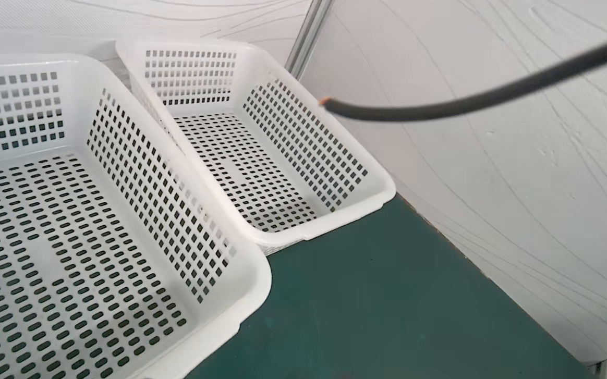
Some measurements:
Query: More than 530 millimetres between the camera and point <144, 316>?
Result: No
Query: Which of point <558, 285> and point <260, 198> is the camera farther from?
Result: Farther: point <558, 285>
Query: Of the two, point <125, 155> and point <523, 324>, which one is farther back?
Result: Point <523, 324>, I'd say.
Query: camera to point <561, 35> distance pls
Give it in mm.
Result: Looks like 558 millimetres.
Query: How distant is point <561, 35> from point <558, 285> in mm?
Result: ~354 millimetres
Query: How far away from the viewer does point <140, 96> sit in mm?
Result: Estimated at 395 millimetres.
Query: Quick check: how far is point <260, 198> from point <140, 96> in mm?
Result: About 207 millimetres.
